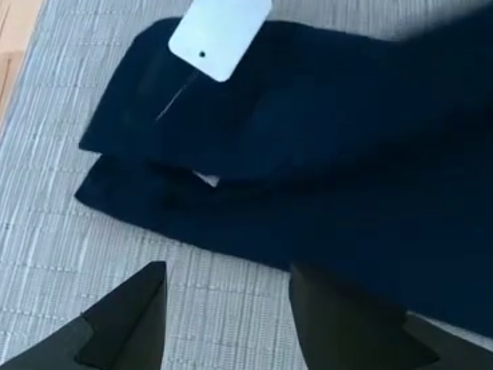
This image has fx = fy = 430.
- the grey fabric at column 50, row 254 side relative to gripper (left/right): left
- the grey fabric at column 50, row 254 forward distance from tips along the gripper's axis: 4 in
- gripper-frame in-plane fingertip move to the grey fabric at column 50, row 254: 3 in to the left and 2 in down
